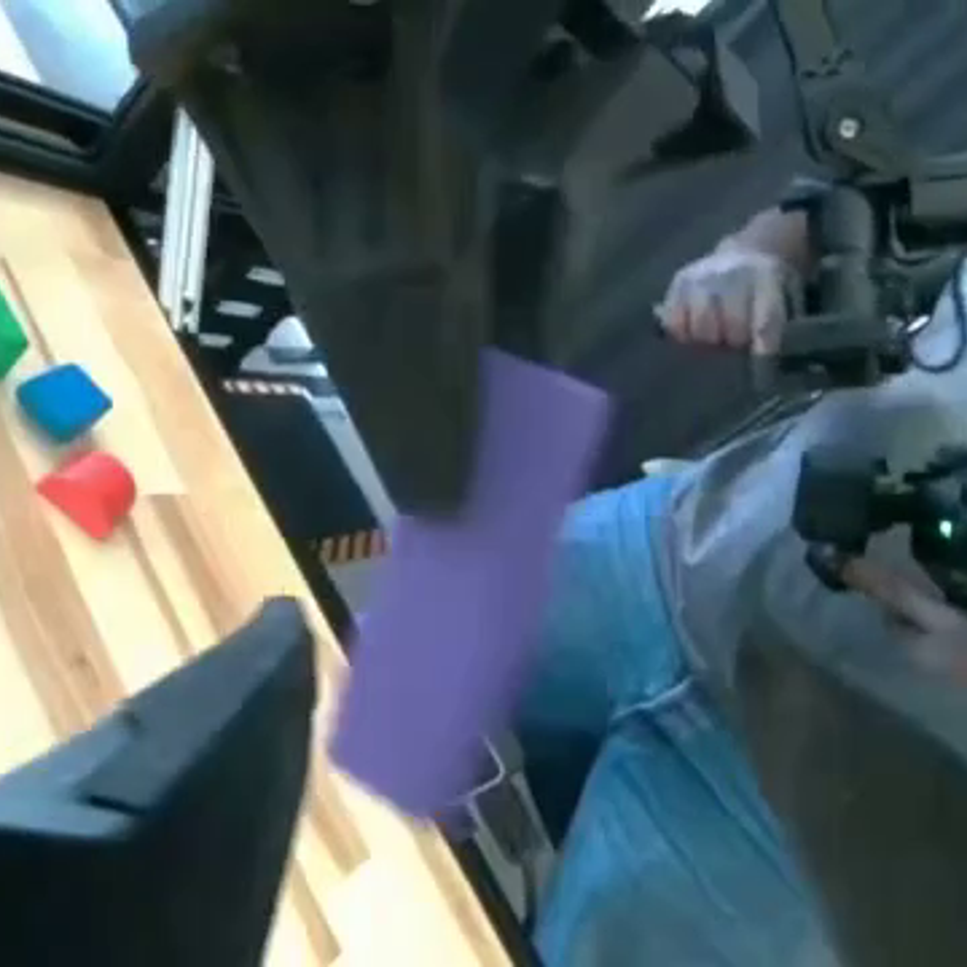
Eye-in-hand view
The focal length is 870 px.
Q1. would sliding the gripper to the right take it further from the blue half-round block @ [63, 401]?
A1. Yes.

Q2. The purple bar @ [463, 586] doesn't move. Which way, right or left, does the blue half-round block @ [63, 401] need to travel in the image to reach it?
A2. Right.

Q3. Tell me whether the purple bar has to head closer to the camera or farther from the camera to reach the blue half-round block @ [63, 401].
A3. Farther.

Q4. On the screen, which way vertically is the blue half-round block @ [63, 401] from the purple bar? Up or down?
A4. Up.

